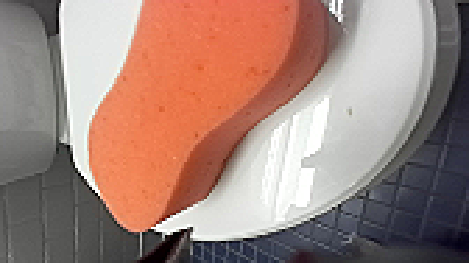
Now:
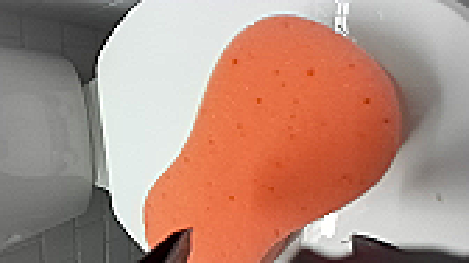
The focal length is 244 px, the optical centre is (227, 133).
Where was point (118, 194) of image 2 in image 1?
[81, 146]
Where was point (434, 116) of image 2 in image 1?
[348, 38]
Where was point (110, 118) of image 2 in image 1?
[75, 70]
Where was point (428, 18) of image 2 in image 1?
out of view
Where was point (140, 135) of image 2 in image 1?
[104, 86]
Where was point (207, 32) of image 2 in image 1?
out of view
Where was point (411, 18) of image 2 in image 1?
out of view
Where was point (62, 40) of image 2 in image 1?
out of view
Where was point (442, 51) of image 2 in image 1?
out of view
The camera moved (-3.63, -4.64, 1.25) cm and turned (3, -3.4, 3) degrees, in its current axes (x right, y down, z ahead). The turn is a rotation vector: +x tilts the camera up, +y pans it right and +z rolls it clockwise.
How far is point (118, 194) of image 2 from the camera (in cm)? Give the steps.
Same point in image 1: (81, 146)
Lens distortion: small
With the camera's turn undone = (81, 146) rotated by (-3, 3.4, -3) degrees = (101, 165)
Parallax in y = 165 - 194 = -29 px
Pixels from centre = 165 - 133 = 32 px
Depth = (focal length * move down - pixels from centre * move ahead) / parallax = (244 * (-4.64) - 32 * 1.25) / (-29) = (-1132.16 - 40) / (-29) = -1172.16 / (-29) = 40.4 cm
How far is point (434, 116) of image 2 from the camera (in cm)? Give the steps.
Same point in image 1: (348, 38)
Lens distortion: small
With the camera's turn undone = (348, 38) rotated by (-3, 3.4, -3) degrees = (359, 43)
Parallax in x = 359 - 434 = -75 px
Pixels from centre = 359 - 227 = 132 px
Depth = (focal length * move right - pixels from centre * move ahead) / parallax = (244 * (-3.63) - 132 * 1.25) / (-75) = (-885.72 - 165) / (-75) = -1050.72 / (-75) = 14.0 cm
